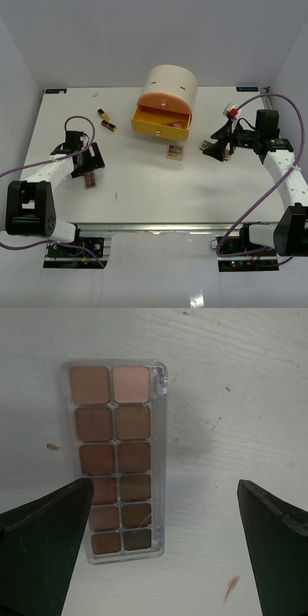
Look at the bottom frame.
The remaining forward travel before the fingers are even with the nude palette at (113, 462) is 1.5 cm.
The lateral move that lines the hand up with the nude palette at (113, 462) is 3.0 cm left.
